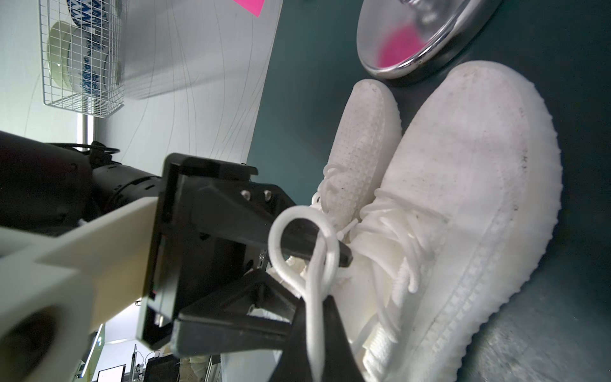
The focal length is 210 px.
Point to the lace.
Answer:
(280, 237)

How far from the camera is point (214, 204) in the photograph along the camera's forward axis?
0.354ft

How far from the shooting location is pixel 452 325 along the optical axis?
4.97 inches

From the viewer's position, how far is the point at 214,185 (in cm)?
11.0

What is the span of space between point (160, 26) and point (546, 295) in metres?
0.790

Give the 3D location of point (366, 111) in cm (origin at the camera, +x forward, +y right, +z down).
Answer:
(20.8, 5.5, -6.9)

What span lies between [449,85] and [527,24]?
6.0 cm

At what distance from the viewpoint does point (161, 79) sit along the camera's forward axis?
58.2 centimetres

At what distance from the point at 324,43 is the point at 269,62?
348mm

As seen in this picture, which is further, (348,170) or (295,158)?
(295,158)

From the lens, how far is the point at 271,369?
35.7 cm

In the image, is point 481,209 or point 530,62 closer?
point 481,209

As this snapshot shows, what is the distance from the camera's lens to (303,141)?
1.223 feet

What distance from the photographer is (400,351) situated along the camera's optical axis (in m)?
0.126

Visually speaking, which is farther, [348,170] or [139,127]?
[139,127]

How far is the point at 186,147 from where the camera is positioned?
0.672 m

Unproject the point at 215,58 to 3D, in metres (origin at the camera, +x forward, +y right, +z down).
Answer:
(0.604, -0.267, -0.339)

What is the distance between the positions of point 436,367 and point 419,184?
105 millimetres
